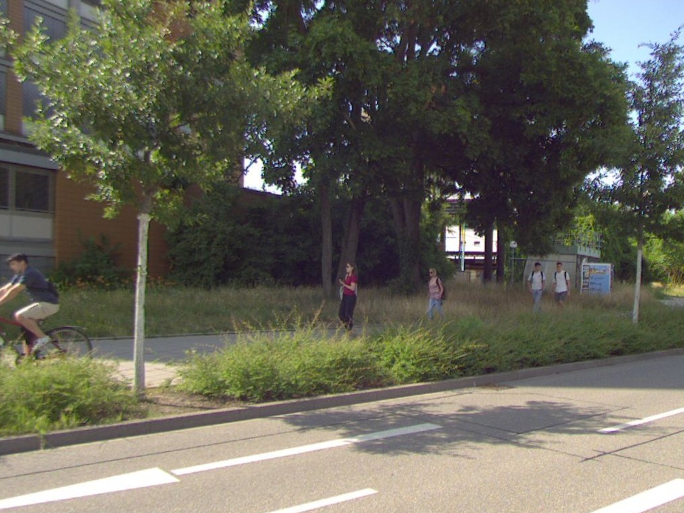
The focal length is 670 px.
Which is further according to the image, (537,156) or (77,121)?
(537,156)

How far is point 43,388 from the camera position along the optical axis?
7.04m

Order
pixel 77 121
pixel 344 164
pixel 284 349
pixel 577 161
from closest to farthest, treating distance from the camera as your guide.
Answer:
pixel 77 121
pixel 284 349
pixel 344 164
pixel 577 161

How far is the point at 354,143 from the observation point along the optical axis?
20.7m

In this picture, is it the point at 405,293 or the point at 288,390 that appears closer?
the point at 288,390

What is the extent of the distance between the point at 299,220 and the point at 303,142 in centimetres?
1274

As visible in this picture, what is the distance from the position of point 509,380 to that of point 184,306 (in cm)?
1033

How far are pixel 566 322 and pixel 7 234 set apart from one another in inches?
727

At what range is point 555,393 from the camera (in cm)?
907

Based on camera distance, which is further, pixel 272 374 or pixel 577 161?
pixel 577 161

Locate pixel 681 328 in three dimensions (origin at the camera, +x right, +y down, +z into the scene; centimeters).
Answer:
(789, 161, 1488)

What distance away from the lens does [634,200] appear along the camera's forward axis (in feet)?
47.6

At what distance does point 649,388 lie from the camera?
9.28m

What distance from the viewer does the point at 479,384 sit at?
32.6 feet

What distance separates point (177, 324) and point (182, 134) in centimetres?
805

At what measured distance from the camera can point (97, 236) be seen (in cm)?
2564

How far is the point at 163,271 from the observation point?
28122mm

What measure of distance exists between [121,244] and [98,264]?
2.48 m

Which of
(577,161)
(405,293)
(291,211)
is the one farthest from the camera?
(291,211)

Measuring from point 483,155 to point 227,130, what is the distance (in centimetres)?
1244

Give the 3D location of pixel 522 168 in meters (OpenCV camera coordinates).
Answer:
(5.42, -2.52, 19.80)

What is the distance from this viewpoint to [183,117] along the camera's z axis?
25.5 ft

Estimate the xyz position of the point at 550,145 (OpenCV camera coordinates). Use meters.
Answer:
(6.54, -3.34, 20.64)
